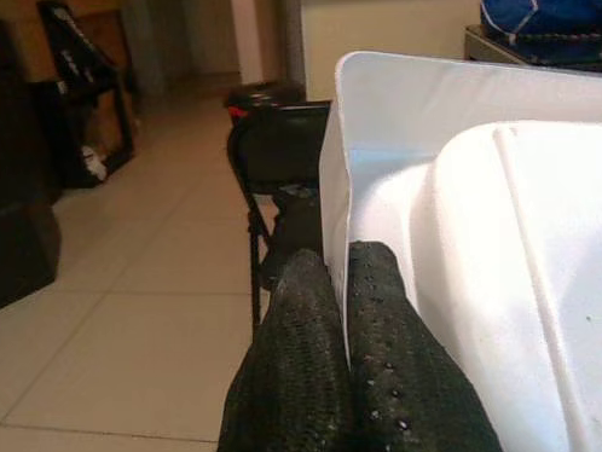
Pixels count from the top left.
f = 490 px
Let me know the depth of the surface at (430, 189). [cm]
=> 12 centimetres.
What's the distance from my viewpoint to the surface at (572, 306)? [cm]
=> 10 centimetres.
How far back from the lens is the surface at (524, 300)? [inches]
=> 4 inches.
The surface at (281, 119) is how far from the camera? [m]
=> 0.82 metres.
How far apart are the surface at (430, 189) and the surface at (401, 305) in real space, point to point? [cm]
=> 6 centimetres.
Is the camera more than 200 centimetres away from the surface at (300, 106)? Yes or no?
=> No.
